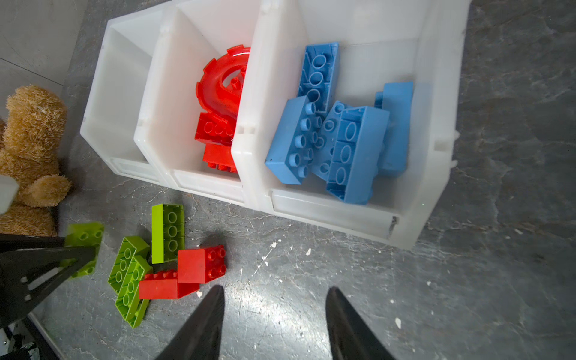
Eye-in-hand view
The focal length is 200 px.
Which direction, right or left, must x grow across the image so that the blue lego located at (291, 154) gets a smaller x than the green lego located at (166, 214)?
Left
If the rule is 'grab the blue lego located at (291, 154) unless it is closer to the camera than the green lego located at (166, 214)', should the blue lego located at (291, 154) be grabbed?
No
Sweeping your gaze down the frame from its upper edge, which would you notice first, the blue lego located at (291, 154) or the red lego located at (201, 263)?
The blue lego
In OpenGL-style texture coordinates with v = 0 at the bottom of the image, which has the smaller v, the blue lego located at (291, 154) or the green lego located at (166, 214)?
The green lego
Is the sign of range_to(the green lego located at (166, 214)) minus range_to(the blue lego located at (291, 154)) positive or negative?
Positive
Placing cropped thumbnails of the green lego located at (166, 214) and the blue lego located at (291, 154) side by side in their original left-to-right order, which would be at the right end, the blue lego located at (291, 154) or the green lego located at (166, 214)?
The blue lego
